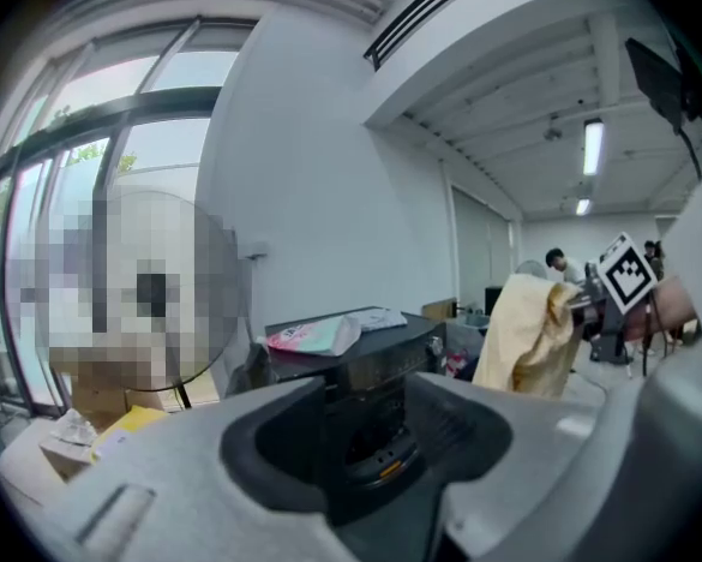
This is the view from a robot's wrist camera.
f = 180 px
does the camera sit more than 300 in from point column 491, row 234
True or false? False.
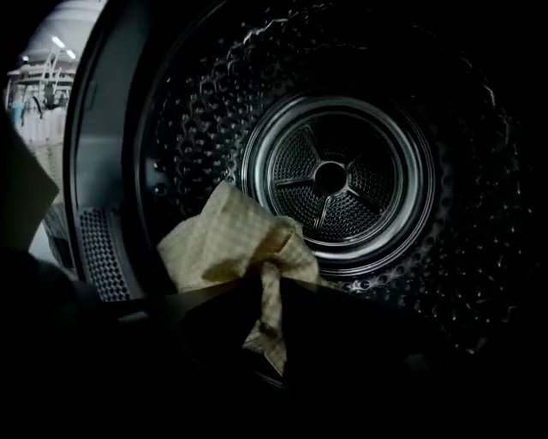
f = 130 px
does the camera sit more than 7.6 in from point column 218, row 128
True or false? True.
